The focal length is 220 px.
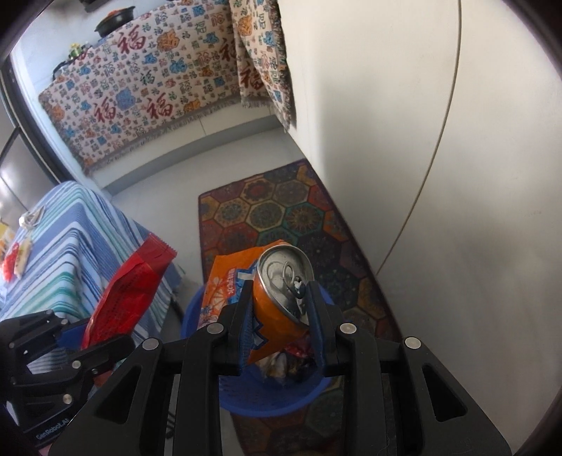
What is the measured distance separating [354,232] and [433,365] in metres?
0.51

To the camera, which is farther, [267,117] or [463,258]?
[267,117]

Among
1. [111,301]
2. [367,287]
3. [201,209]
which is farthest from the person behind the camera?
[201,209]

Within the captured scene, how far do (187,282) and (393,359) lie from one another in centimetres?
67.7

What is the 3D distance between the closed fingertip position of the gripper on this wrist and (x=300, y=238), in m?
0.55

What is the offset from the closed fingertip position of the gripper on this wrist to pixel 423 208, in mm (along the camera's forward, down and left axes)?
(118, -68, -195)

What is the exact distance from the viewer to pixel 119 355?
0.09m

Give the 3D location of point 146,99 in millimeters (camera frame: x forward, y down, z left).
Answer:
(669, -564, 560)

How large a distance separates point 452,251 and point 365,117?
24.3cm

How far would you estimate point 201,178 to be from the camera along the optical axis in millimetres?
911

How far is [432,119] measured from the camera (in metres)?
0.17

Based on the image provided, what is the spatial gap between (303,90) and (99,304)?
609 millimetres

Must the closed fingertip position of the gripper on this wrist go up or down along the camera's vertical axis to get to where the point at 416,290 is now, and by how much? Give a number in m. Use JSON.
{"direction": "down", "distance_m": 0.065}

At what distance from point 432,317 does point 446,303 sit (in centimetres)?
5.4

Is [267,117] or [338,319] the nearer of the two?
[338,319]

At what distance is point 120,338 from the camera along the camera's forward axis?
0.10 m

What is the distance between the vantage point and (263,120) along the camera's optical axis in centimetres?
96.1

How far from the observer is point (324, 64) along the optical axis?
12.95 inches

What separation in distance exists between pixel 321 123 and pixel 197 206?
0.56 meters

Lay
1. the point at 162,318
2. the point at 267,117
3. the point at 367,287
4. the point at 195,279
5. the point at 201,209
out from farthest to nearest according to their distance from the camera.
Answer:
the point at 267,117 > the point at 201,209 > the point at 195,279 > the point at 367,287 > the point at 162,318

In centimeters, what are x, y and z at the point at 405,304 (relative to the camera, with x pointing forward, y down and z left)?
(36.3, 14.4, -25.2)

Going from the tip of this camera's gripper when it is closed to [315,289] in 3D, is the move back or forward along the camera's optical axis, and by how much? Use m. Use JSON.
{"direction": "back", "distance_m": 0.029}

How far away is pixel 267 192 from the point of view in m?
0.80

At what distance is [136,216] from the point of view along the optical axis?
855 mm

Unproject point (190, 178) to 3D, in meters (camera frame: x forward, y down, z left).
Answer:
(0.926, -0.247, 0.406)

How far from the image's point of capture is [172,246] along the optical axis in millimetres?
726
